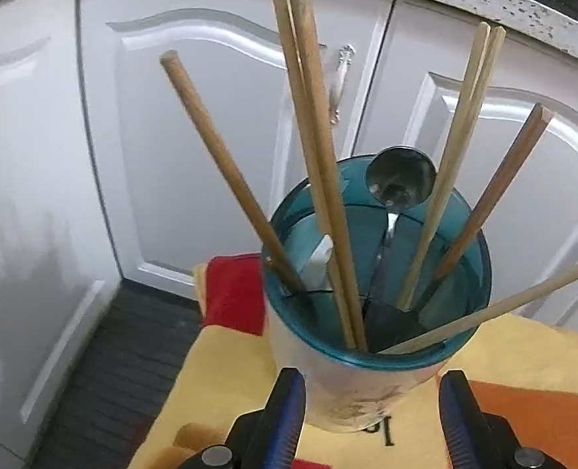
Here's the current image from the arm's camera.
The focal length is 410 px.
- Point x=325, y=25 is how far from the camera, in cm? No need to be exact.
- It's about 43 centimetres away.
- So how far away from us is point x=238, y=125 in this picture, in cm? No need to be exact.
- It's 55 centimetres away.
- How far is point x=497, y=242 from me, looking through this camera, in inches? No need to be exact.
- About 22 inches.
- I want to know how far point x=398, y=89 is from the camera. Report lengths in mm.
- Its depth is about 458 millimetres.
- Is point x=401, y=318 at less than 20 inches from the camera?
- Yes
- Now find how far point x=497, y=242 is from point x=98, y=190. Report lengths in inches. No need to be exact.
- About 28 inches.
